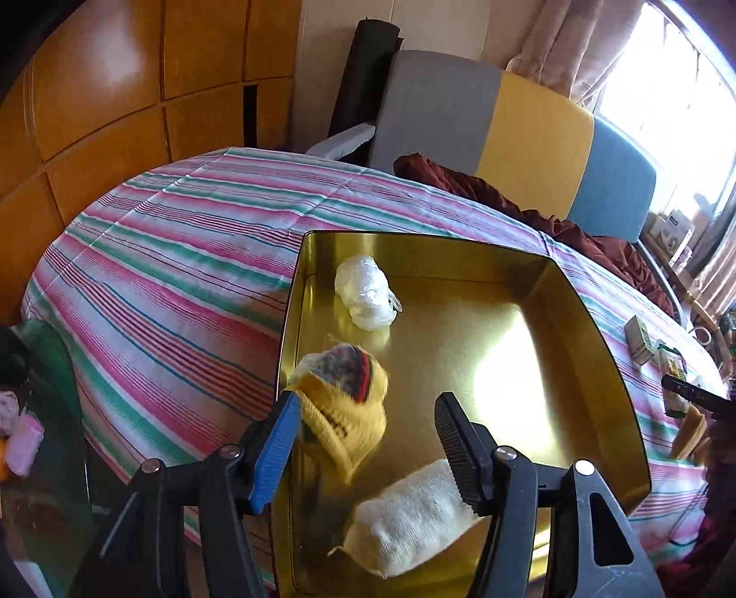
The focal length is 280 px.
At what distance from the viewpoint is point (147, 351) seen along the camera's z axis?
0.196m

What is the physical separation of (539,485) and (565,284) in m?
0.266

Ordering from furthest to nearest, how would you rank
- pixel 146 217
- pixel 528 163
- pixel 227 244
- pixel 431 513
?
pixel 528 163
pixel 146 217
pixel 227 244
pixel 431 513

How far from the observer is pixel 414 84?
706 mm

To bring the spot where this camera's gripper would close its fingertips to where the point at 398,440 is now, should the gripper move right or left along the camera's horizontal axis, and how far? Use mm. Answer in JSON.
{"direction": "right", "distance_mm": 23}

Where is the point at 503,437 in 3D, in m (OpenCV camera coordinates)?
(0.109, 0.091, 0.191)

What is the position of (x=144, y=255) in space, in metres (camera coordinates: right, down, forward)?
(-0.285, -0.086, 0.273)

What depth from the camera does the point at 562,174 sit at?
0.707 m

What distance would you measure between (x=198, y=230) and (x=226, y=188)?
5.21 inches

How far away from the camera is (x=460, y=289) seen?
0.291 m

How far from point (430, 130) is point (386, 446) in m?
0.976

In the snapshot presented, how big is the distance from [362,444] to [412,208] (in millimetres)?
353

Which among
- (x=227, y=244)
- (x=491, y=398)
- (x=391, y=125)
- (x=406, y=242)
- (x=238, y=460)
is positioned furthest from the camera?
(x=391, y=125)

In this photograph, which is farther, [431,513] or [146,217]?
[146,217]

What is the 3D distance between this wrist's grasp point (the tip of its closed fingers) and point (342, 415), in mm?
25

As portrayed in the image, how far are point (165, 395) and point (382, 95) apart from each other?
1056 millimetres

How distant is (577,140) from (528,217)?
0.609 metres

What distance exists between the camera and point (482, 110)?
2.261ft

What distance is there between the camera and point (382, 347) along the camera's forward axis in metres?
0.232

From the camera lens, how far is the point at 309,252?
0.248 metres

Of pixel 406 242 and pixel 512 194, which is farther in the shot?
pixel 512 194

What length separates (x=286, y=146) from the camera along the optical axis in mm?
1151

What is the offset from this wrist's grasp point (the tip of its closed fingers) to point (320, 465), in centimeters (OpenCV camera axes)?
(-3.0, 5.9, 3.6)

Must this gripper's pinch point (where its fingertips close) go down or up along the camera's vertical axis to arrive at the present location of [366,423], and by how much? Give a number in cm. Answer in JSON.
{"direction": "down", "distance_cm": 2.3}

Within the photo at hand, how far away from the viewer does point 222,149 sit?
20.47 inches

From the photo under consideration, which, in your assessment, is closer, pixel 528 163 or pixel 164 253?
pixel 164 253

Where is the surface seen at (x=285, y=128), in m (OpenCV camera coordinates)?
(-0.382, -0.916, 1.072)
